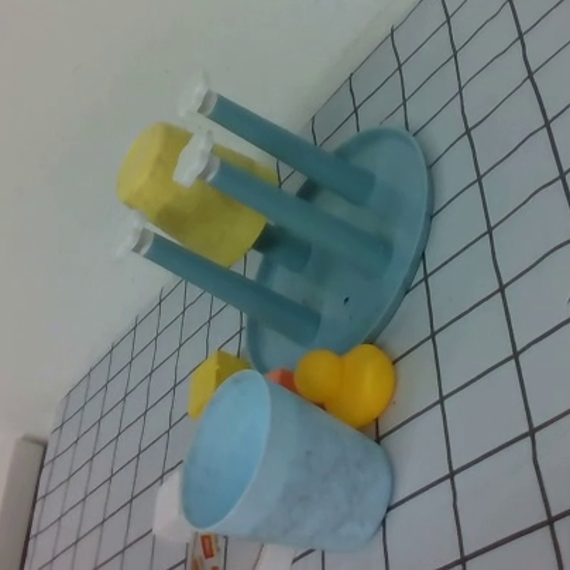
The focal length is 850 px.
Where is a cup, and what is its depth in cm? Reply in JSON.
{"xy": [285, 471], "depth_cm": 35.2}
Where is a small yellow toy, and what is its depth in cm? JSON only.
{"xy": [347, 380], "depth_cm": 41.5}
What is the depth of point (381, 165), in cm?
50.5
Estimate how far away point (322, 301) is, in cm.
49.0
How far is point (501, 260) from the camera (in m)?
0.395
